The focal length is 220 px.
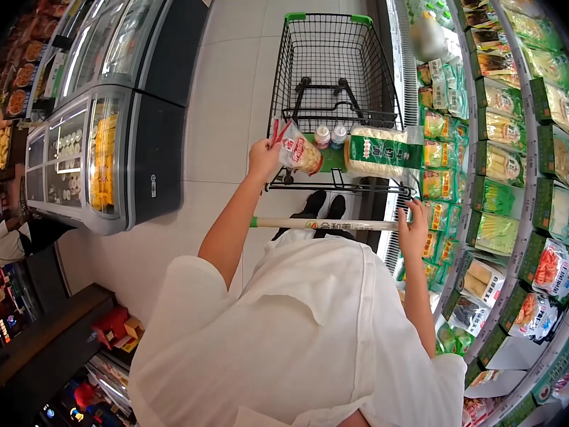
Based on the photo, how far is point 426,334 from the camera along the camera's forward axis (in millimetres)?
377

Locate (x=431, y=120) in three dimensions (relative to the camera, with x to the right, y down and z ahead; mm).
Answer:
(731, -476, 847)

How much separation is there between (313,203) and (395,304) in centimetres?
124.0

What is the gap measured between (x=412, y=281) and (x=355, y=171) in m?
0.395

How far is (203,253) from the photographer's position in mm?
419

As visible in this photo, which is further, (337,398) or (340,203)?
(340,203)

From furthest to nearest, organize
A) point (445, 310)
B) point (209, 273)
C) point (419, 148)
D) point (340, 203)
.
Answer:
point (340, 203) > point (445, 310) > point (419, 148) > point (209, 273)

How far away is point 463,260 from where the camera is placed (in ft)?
2.060

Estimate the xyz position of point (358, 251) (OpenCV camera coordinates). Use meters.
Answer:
(0.148, 0.076, 0.417)

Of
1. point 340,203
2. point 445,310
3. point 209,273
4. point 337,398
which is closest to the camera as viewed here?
point 337,398

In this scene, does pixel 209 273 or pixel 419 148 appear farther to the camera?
pixel 419 148

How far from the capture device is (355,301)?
289 millimetres

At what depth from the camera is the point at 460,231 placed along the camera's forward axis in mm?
668

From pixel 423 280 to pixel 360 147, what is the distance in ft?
1.404

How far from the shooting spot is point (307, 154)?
70.5 centimetres

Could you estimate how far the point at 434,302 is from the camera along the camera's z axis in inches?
33.88

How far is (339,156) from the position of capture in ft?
2.559

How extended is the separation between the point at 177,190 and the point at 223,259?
59.62 inches

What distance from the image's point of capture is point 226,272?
431 mm

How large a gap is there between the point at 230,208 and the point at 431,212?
3.113 feet

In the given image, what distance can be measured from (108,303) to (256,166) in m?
3.101

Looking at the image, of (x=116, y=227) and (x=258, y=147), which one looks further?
(x=116, y=227)

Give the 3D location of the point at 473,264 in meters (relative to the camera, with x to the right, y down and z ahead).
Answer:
(0.696, 0.178, 0.565)
